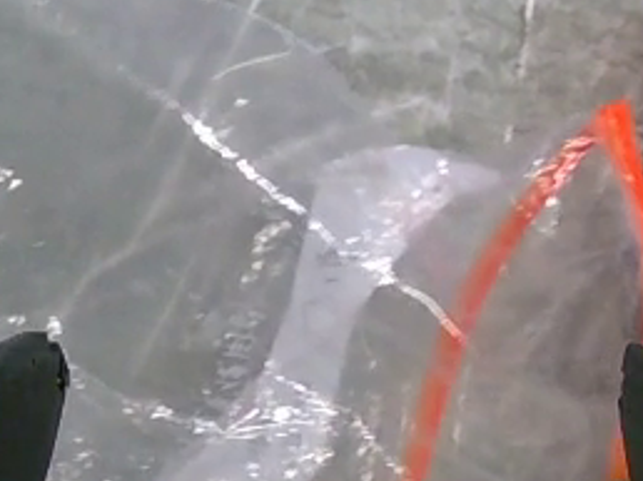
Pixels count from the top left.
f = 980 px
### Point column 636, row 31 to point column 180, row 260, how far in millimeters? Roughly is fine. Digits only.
252

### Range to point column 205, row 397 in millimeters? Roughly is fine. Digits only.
333

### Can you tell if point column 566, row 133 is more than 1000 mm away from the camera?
No

